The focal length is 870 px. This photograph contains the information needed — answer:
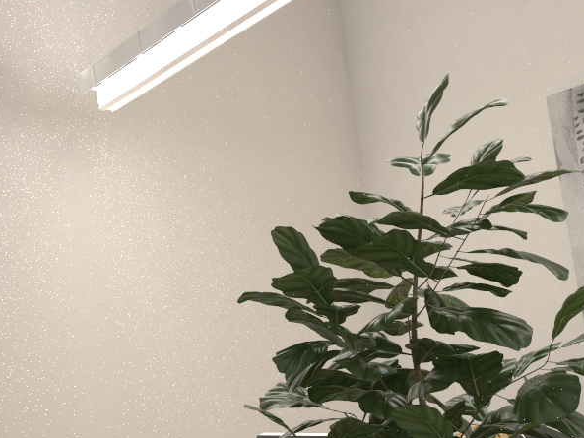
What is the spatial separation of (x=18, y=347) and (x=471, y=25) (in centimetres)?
231

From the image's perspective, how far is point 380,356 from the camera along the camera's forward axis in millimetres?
1207

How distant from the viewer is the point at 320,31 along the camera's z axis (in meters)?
4.36

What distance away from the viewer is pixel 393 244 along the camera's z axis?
1.08 m

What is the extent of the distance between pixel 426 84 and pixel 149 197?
1.39 meters

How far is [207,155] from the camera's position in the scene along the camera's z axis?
3.77m

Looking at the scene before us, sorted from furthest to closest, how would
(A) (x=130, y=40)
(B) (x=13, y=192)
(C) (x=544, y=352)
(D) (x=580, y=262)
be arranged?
(D) (x=580, y=262)
(B) (x=13, y=192)
(A) (x=130, y=40)
(C) (x=544, y=352)

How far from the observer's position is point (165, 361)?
3.44 meters

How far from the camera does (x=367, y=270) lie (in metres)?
1.34

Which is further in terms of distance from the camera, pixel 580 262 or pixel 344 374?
pixel 580 262

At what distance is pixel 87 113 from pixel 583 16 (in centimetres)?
195

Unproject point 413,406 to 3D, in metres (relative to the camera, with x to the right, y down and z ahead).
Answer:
(0.13, 0.20, 0.92)

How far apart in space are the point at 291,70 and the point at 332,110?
0.97 feet

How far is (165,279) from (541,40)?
1.77 meters

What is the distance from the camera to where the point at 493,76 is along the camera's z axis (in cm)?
376

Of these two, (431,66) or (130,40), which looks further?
(431,66)

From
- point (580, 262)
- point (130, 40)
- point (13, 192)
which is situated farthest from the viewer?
point (580, 262)

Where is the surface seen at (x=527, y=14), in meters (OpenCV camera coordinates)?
(0.94, -0.82, 3.64)

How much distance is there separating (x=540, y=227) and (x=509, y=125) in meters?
0.45

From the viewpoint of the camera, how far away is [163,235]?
11.6 feet

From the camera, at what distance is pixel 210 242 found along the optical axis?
3689 millimetres

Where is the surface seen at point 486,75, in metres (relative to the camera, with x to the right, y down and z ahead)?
(0.82, -0.60, 3.79)
